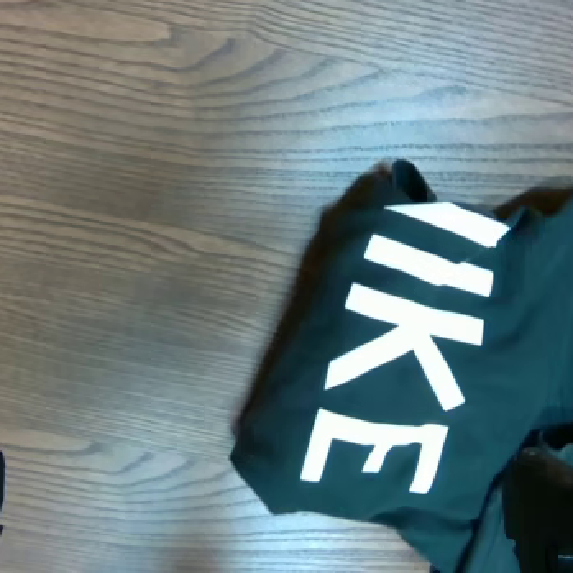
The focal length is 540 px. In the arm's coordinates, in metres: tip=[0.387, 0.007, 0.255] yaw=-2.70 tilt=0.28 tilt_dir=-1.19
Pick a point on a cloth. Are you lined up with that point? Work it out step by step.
Cloth: at (458, 358)
Where the gripper would land: (249, 259)
Error right in the picture: about 0.123 m
Error up in the picture: about -0.051 m
Picture right, in the arm's axes = (cos(yaw), sin(yaw)) = (cos(-2.70), sin(-2.70)) = (-0.904, -0.427)
Picture up, in the arm's axes = (-sin(yaw), cos(yaw)) = (0.427, -0.904)
Move = error right * picture right + error up * picture up = 0.123 * (-0.904, -0.427) + (-0.051) * (0.427, -0.904) = (-0.133, -0.006) m
Target = tip + move = (0.387, 0.007) + (-0.133, -0.006) = (0.254, 0.001) m
Length of the move = sqrt((-0.133)^2 + (-0.006)^2) = 0.133 m
Lined up (within 0.02 m)? 0.133 >= 0.02, so no
